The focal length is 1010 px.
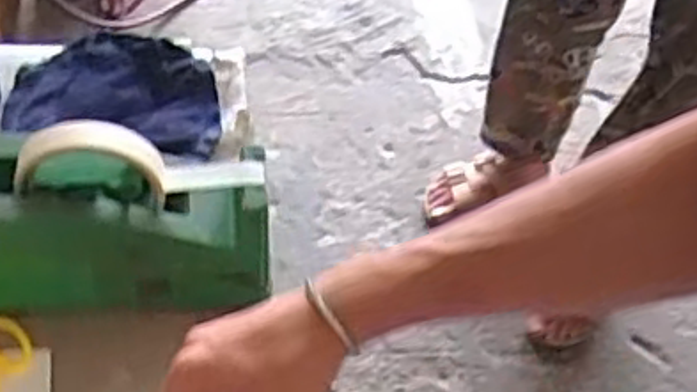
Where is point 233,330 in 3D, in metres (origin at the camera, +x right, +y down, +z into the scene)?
(-0.058, 0.068, 0.512)

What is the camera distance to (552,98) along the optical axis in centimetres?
159.0

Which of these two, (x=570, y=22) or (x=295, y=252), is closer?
(x=570, y=22)

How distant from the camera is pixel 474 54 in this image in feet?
6.67

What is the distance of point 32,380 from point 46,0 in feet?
4.51

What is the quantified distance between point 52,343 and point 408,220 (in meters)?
1.17

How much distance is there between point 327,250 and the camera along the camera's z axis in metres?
1.70

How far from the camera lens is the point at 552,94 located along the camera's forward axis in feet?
5.20

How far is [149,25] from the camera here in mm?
2000

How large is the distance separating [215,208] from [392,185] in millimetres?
1205

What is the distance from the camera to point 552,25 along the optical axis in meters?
1.44

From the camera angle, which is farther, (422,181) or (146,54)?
(422,181)

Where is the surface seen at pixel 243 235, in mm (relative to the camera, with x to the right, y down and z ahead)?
(-66, 25, 637)

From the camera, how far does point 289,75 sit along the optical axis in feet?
6.53

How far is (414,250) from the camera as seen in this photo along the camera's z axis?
499mm

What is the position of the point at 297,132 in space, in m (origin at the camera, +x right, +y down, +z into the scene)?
(-0.096, -0.119, 1.890)

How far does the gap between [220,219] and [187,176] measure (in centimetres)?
3.5

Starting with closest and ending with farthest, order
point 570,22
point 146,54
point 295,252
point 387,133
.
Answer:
point 146,54
point 570,22
point 295,252
point 387,133

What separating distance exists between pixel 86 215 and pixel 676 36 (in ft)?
2.82

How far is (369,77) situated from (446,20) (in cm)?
22.5

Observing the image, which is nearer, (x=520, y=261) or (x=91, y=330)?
(x=520, y=261)

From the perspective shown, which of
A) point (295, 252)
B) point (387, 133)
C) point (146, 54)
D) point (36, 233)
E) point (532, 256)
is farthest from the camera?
point (387, 133)

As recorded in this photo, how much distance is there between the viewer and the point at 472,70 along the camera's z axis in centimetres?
201.7
